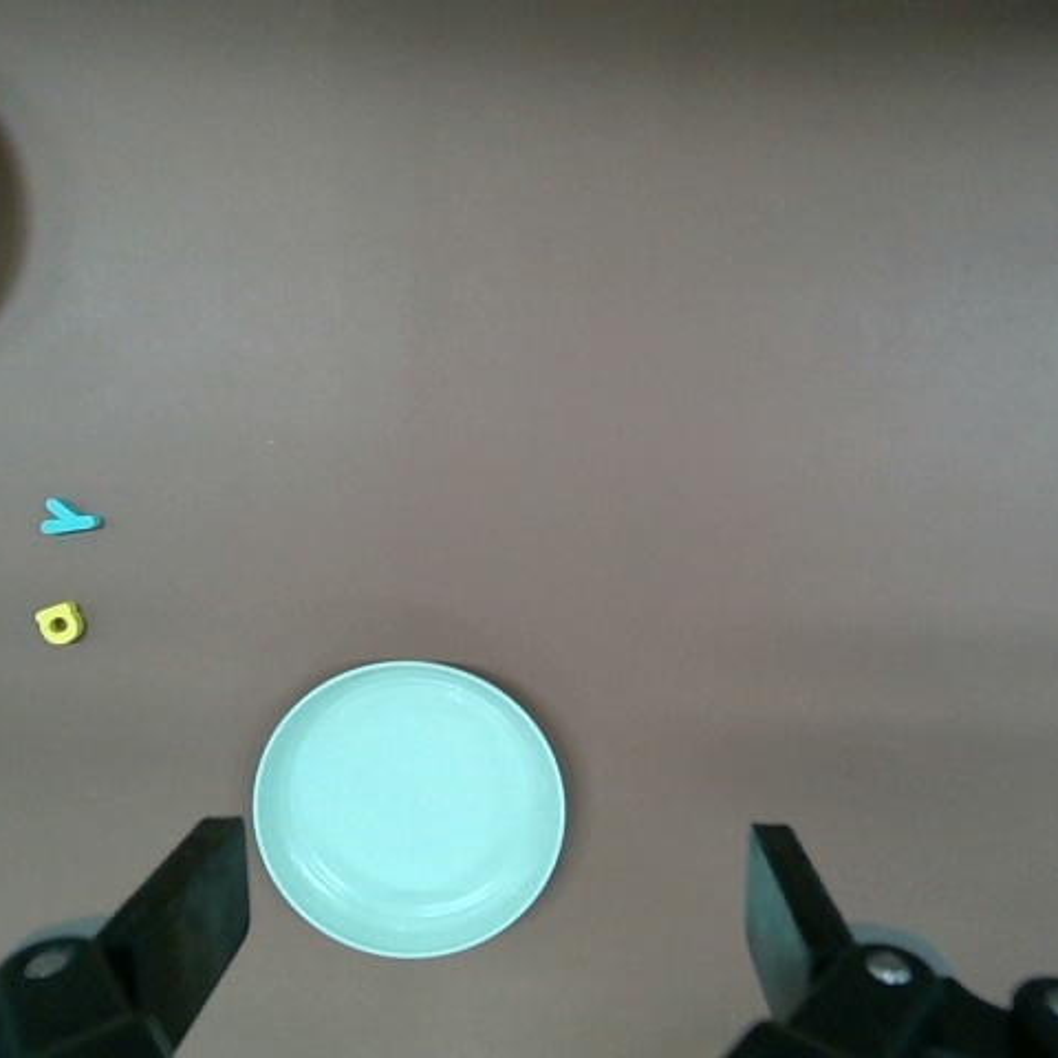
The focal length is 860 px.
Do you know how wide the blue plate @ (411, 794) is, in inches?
around 7.8in

